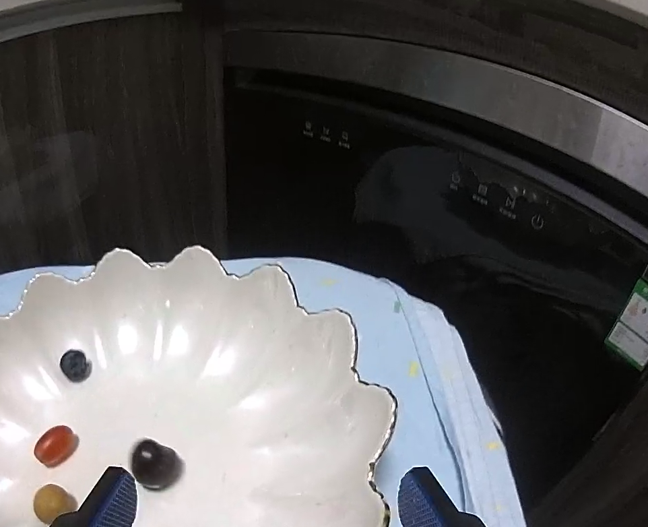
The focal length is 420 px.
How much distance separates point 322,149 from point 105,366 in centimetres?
32.8

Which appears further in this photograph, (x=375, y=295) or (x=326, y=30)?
(x=326, y=30)

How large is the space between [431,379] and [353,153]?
258mm

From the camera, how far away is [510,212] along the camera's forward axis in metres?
0.333

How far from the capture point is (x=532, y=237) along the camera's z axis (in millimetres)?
323

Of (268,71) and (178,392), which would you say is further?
(268,71)

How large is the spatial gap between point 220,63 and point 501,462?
22.63 inches

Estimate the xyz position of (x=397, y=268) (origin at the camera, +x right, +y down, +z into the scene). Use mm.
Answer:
(81, 4, 453)

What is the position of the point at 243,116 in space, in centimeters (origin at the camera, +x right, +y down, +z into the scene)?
(-10.2, -20.7, 54.3)

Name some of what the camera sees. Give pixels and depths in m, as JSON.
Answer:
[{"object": "black glossy dishwasher", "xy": [498, 216], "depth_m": 0.342}]

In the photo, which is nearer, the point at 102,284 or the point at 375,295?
the point at 102,284

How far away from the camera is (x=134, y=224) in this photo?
0.587 metres

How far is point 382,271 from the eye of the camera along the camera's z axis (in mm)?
472

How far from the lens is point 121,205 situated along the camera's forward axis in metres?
0.558

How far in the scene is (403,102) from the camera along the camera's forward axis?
1.224 feet

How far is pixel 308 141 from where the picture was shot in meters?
0.479

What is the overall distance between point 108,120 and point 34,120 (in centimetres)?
10.4

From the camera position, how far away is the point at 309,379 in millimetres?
232
